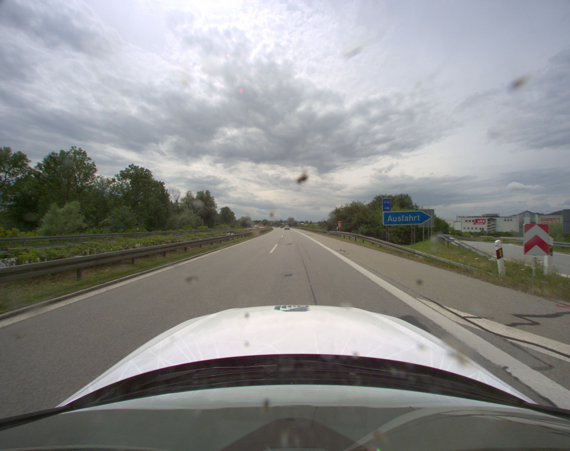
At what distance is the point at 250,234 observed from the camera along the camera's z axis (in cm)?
3195

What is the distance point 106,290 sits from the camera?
5.43 m

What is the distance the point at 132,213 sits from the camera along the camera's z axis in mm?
62742

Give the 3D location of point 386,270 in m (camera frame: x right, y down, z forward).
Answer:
(3.18, 1.48, 6.99)

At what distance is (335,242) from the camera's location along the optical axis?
18.8 meters

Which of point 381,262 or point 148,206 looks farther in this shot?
point 148,206

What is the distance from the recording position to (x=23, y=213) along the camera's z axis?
67.3 metres

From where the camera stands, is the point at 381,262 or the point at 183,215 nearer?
the point at 381,262

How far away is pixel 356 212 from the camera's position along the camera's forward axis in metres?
32.7

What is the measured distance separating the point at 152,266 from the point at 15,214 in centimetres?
8968

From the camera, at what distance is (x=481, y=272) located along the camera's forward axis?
19.4 feet

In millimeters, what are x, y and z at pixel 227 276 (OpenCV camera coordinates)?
(-1934, 1613, 6676)

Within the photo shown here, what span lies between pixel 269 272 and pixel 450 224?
44.8 metres

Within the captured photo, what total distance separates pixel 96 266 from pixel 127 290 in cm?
251

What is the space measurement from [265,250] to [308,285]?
8.80 m

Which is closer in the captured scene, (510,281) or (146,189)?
(510,281)

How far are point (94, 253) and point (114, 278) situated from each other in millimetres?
1361

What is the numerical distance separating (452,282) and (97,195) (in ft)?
314

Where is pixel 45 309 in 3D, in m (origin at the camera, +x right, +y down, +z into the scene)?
(-4.83, 1.67, 4.24)

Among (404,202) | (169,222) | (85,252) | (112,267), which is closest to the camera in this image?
(85,252)

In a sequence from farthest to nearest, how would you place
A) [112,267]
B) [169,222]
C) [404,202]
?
1. [169,222]
2. [404,202]
3. [112,267]

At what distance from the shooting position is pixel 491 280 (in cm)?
535

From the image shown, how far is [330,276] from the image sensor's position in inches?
252
